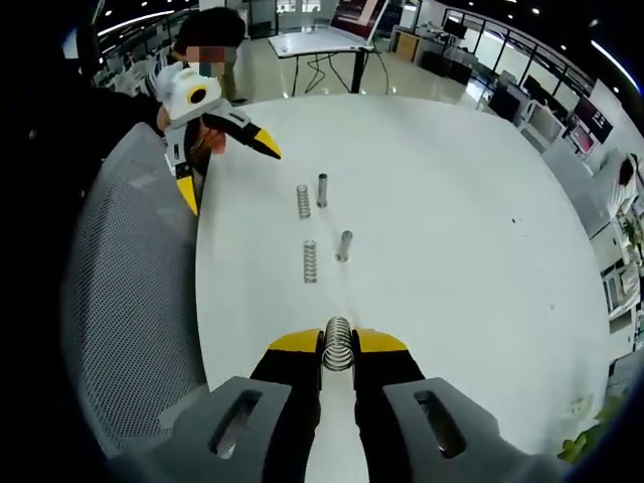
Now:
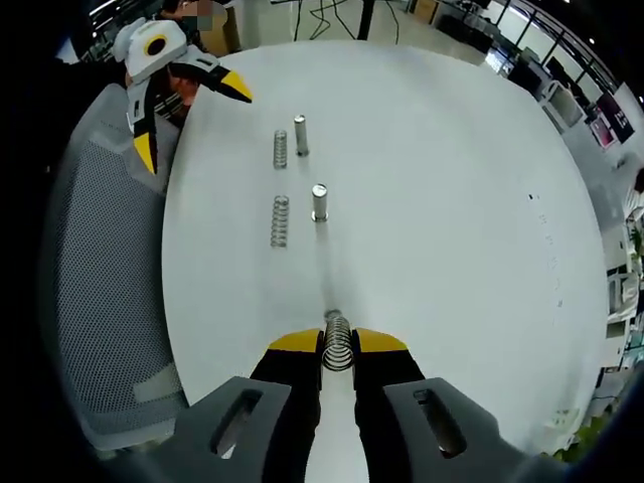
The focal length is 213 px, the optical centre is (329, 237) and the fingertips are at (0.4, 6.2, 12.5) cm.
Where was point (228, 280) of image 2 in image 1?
[266, 312]
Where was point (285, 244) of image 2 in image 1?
[316, 280]
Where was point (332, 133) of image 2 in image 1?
[345, 186]
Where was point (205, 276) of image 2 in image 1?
[243, 309]
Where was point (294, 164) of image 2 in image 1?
[316, 214]
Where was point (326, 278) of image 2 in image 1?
[351, 307]
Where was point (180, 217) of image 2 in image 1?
[214, 258]
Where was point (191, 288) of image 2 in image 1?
[229, 320]
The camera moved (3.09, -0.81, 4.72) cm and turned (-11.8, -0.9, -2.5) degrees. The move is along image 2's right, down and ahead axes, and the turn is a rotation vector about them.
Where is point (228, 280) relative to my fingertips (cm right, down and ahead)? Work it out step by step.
In image 1: (266, 312)
Lens distortion: too large to triangulate
Estimated depth ≈ 19.9 cm
Right of the camera ≈ -10.4 cm
Down from the camera ≈ 4.4 cm
Offset = (right, down, depth) - fingertips = (-10.4, 4.4, 19.9) - (0.4, 6.2, 12.5) = (-10.8, -1.8, 7.4) cm
Is that point where the fingertips would close? no
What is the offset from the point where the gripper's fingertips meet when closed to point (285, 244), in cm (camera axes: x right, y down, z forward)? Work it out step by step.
In image 1: (316, 280)
Lens distortion: small
Corrected for the turn = (316, 280) rotated by (11.8, 0.9, 2.5) degrees = (319, 235)
Disparity in x = 319 - 285 = 34 px
Pixels from centre = 319 - 329 = -10 px
Depth = (focal length · move right - pixels from centre · move ahead) / disparity = (213 · 3.09 - (-10) · 4.72) / 34 = (658.17 - (-47.2)) / 34 = 705.37 / 34 = 20.7 cm
Right of the camera = (x - centre x) · depth / focal length = (285 - 329) · 20.7 / 213 = -4.3 cm
Down from the camera = (y - centre y) · depth / focal length = (244 - 237) · 20.7 / 213 = 0.7 cm
Offset = (right, down, depth) - fingertips = (-4.3, 0.7, 20.7) - (0.4, 6.2, 12.5) = (-4.7, -5.5, 8.2) cm
Is that point where the fingertips would close? no
